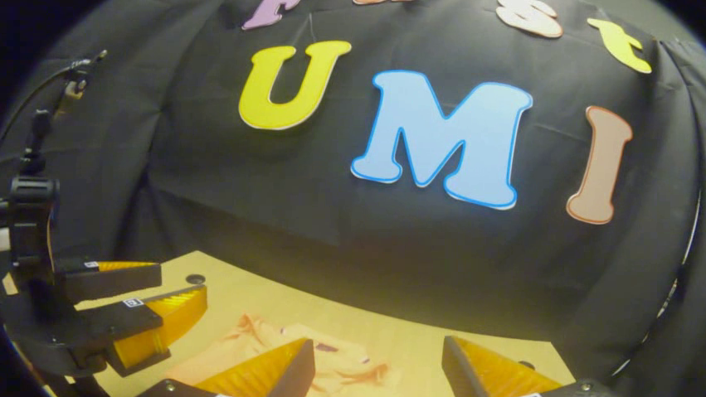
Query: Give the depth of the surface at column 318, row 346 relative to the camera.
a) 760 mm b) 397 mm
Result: b
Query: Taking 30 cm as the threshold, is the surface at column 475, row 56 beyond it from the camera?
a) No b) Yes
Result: b
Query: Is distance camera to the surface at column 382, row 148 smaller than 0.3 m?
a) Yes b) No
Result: b
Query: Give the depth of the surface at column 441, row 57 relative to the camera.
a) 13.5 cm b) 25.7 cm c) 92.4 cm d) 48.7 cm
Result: d
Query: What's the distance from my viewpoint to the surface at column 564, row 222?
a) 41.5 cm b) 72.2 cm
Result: a
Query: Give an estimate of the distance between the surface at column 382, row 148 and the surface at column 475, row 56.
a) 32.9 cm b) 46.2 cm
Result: a
